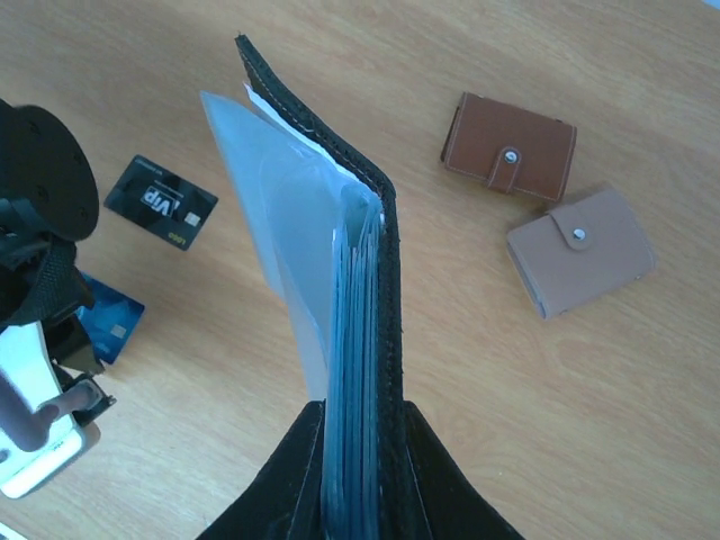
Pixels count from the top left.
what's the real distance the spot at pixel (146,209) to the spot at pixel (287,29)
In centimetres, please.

20.8

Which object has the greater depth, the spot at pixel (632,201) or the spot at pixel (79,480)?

spot at pixel (632,201)

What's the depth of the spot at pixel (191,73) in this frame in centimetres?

39.7

